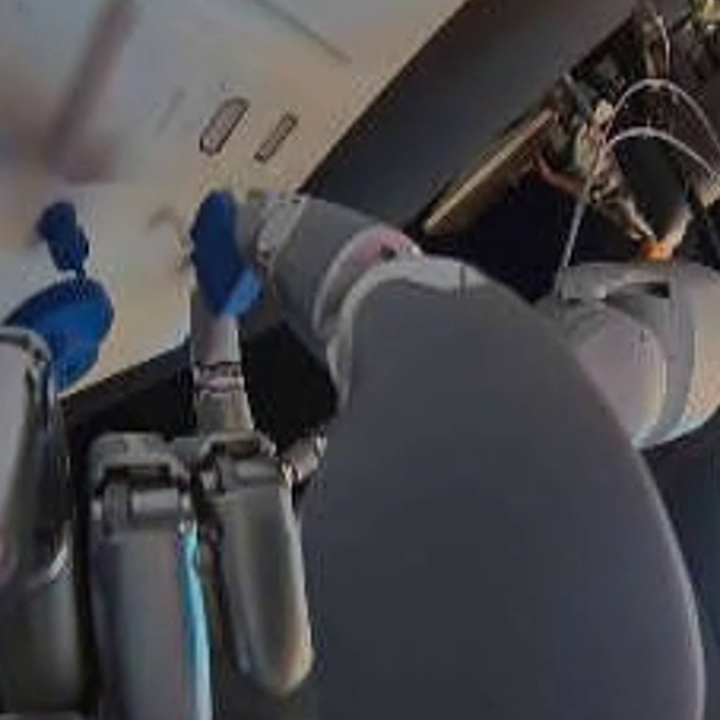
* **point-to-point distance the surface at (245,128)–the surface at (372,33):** 6.6 centimetres.
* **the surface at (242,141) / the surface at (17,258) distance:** 9.8 centimetres.
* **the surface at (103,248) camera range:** 16.1 centimetres.
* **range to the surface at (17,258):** 12.0 centimetres.
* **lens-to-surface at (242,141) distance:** 16.9 centimetres.
